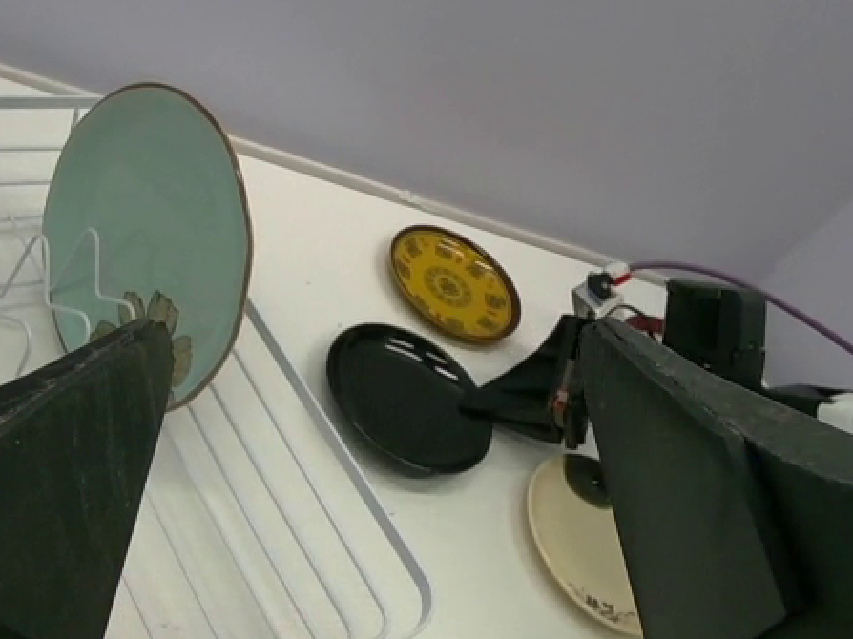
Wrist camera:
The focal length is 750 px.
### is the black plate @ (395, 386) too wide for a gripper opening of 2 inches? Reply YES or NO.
YES.

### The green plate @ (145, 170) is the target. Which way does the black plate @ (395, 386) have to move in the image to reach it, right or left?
left

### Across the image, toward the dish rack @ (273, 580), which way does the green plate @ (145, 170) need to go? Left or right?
right

